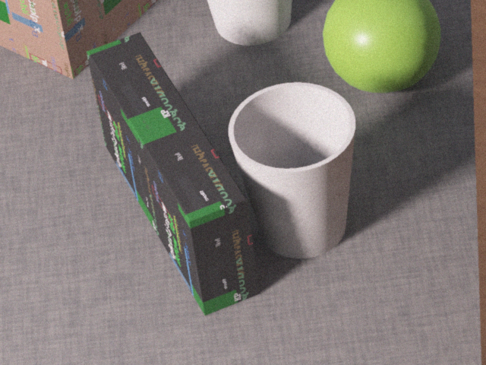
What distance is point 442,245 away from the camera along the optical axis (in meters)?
1.39

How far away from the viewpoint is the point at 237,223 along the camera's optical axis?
132.4 cm

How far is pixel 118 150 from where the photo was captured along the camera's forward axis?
144.2 cm

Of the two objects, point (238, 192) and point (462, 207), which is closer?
point (238, 192)

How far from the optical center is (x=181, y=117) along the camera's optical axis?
4.483 ft

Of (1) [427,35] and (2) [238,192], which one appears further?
(1) [427,35]

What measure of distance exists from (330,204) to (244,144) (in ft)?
0.22

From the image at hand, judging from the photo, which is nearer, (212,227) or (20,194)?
(212,227)

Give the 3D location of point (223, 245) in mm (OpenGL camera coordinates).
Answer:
(-12, -38, -1332)

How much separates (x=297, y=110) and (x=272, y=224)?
7.4 centimetres

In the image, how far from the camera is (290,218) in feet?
4.46

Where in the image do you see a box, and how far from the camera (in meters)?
[175,173], 1.333 meters

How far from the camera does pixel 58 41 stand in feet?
4.95

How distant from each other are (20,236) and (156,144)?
13.4 cm

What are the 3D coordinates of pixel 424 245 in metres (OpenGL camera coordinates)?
(0.115, -0.040, -1.390)

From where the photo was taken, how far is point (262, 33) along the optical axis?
1.53 m

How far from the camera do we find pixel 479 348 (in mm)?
1328

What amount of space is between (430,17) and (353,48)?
0.185 feet
